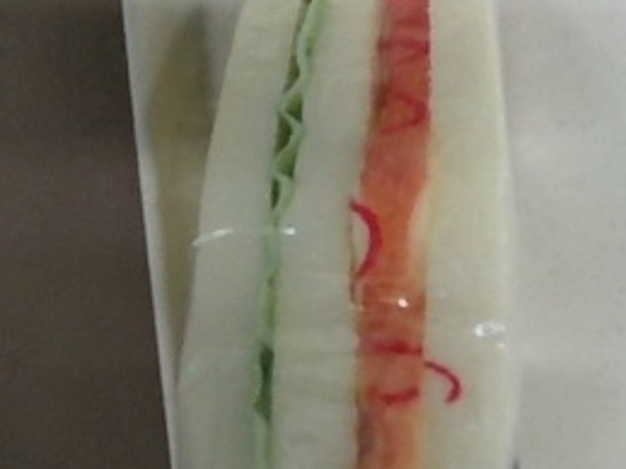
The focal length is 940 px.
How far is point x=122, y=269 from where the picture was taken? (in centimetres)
21.5
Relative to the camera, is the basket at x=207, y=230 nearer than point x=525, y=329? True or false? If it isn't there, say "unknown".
unknown
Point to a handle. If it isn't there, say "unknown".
unknown
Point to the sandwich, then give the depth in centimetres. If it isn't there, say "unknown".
x=349, y=334, 13.3 cm
